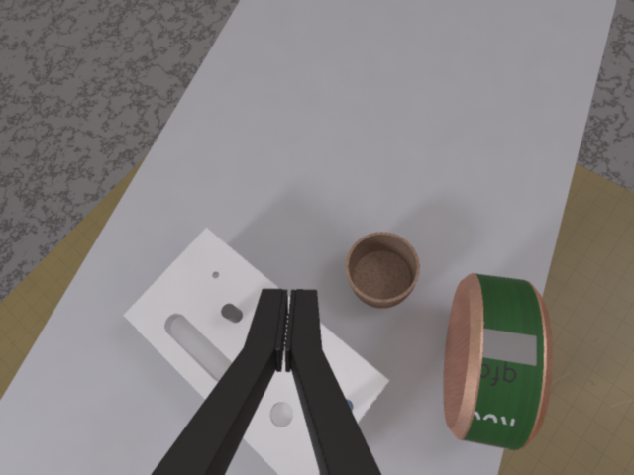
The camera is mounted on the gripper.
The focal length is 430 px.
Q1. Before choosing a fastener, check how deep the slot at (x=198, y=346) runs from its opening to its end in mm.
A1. 9 millimeters

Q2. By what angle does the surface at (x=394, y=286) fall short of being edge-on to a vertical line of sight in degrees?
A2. 90 degrees

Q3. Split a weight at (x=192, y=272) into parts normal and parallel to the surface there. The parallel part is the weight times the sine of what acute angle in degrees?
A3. 0 degrees

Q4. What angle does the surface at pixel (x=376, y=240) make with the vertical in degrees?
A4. 3 degrees

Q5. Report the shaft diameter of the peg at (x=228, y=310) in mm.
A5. 9 millimeters

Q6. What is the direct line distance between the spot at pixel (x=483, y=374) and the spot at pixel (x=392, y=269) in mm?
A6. 113 millimeters

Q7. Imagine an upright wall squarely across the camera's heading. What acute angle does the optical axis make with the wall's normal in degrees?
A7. 68 degrees

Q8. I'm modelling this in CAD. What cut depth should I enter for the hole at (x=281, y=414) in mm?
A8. 4 millimeters

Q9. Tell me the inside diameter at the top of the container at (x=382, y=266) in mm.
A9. 42 millimeters

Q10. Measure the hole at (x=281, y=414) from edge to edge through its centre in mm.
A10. 13 millimeters

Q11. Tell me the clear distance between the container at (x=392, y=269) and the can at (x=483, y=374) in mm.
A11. 22 millimeters

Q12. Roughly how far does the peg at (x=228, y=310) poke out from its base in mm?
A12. 14 millimeters

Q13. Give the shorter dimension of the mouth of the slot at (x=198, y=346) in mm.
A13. 14 millimeters

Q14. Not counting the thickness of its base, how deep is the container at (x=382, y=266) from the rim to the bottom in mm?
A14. 26 millimeters

